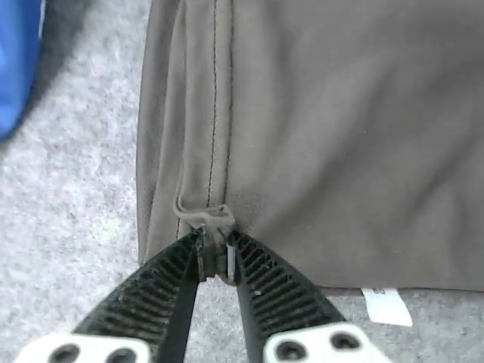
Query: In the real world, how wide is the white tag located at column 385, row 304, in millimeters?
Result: Best guess: 20 mm.
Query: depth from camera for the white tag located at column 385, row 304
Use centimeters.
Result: Somewhere near 16.0 cm.
